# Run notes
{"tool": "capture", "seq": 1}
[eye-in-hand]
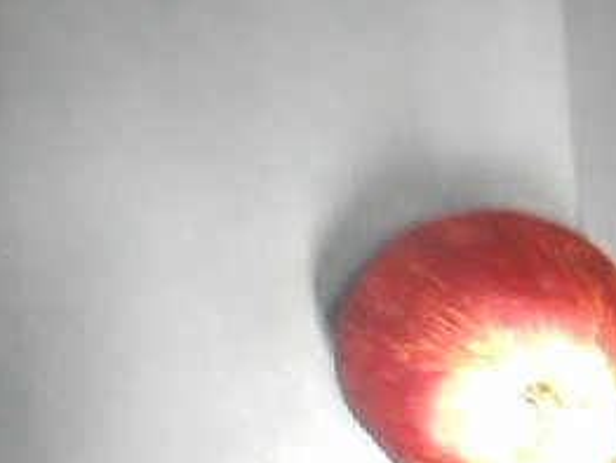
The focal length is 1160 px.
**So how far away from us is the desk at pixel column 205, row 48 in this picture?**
about 12.0 in

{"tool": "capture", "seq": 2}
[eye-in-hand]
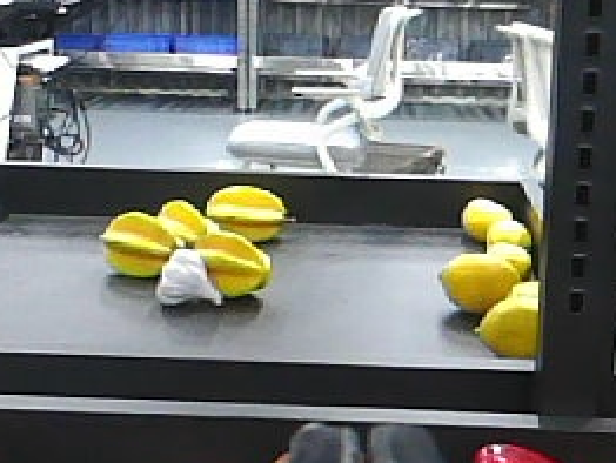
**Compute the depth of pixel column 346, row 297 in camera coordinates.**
about 48.8 in

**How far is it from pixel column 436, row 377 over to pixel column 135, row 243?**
about 20.5 in

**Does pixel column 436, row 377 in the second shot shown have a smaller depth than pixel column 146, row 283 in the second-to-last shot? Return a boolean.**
false

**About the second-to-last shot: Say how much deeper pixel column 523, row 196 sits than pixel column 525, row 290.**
about 2.8 in

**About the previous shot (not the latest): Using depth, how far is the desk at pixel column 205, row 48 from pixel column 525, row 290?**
about 4.4 in

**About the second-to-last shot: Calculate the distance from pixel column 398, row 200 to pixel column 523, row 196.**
about 1.3 in

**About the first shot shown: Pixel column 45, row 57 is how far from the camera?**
about 11.9 in

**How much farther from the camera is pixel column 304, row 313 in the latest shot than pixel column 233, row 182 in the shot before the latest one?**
34.6 in

